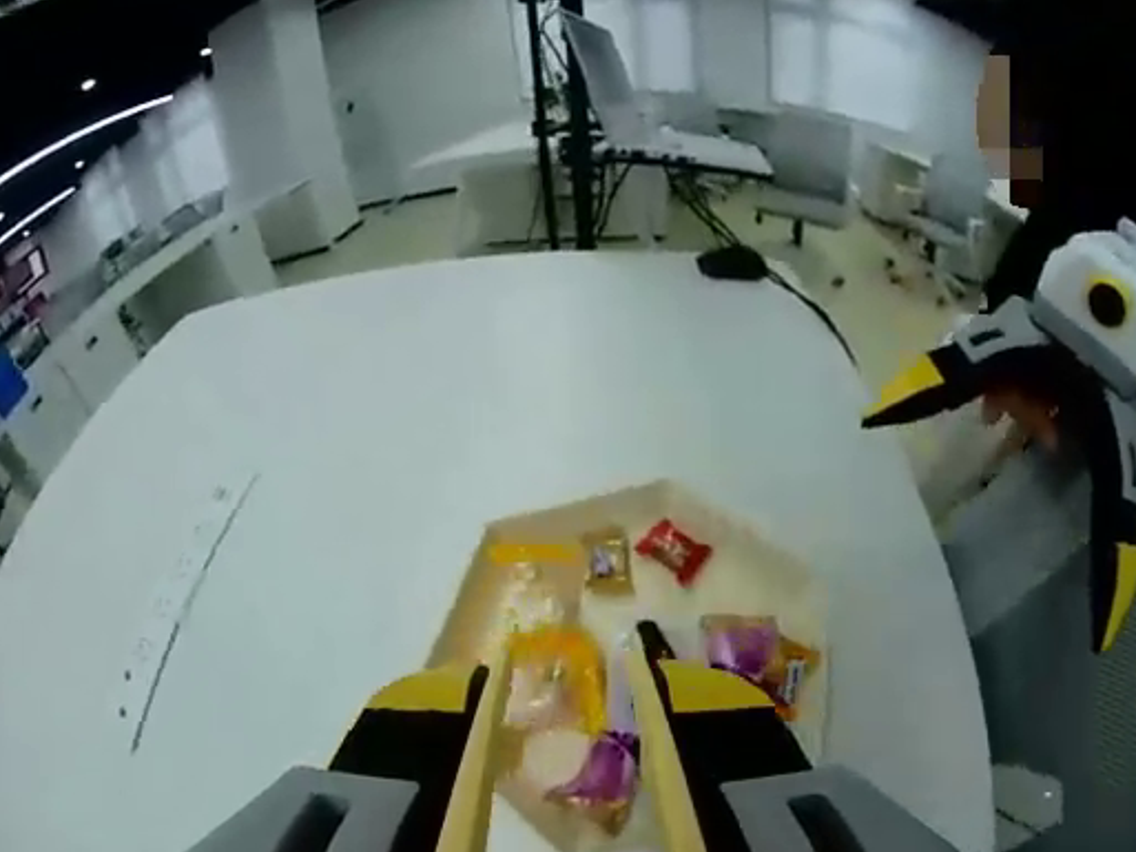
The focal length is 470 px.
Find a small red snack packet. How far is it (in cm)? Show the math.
Location: (667, 545)
Endpoints: (648, 529), (699, 569)
Apparent span = √((699 − 648)² + (569 − 529)²) = 65 px
Physical span ≈ 3.9 cm
Depth = focal length × physical span ÷ apparent span = 470 × 3.9 ÷ 65 = 28.2 cm
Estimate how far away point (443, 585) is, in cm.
28.5
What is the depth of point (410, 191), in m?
3.837
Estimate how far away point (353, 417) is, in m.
0.416
